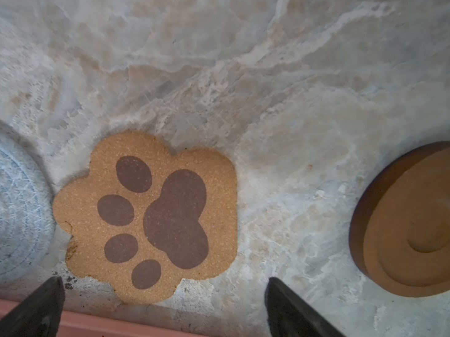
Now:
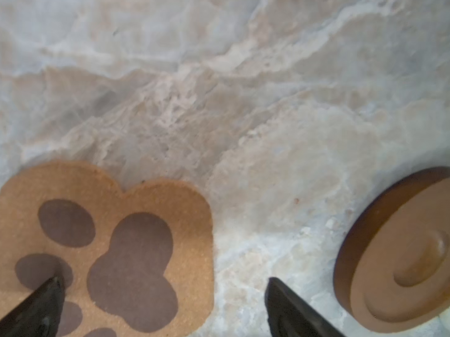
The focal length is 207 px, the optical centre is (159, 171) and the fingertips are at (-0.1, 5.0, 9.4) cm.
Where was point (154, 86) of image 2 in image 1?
[198, 76]
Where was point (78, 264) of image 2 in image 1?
[138, 206]
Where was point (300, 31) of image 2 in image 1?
[307, 33]
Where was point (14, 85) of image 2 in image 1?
[109, 78]
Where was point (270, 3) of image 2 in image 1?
[282, 15]
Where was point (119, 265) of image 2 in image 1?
[166, 209]
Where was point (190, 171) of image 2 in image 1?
[223, 139]
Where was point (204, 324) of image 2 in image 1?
[229, 268]
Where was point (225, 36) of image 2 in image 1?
[249, 39]
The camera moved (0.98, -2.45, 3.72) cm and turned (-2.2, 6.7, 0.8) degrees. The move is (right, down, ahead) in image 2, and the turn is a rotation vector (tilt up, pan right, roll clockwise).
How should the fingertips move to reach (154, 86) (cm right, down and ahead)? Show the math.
Same point in image 1: (198, 76)
Lens distortion: small, but non-square pixels can throw off triangulation
Depth by eye ≈ 8.4 cm
Right of the camera ≈ -0.2 cm
Down from the camera ≈ -3.2 cm
Offset = (right, down, depth) - fingertips = (-0.2, -3.2, 8.4) - (-0.1, 5.0, 9.4) = (-0.1, -8.2, -1.0) cm
Between the fingers? no
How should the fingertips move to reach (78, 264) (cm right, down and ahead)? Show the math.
Same point in image 1: (138, 206)
Lens distortion: small
Without the rotation = (138, 206) rotated by (2.2, -6.7, -0.8) degrees = (114, 199)
Parallax in y = 199 - 264 = -65 px
Pixels from centre = 199 - 171 = 28 px
Depth = (focal length · move down - pixels from centre · move ahead) / parallax = (207 · (-2.45) - 28 · 3.72) / (-65) = (-507.15 - 104.16) / (-65) = -611.31 / (-65) = 9.4 cm
Right of the camera ≈ -3.6 cm
Down from the camera ≈ 3.9 cm
Offset = (right, down, depth) - fingertips = (-3.6, 3.9, 9.4) - (-0.1, 5.0, 9.4) = (-3.5, -1.1, 0.0) cm
Between the fingers? maybe
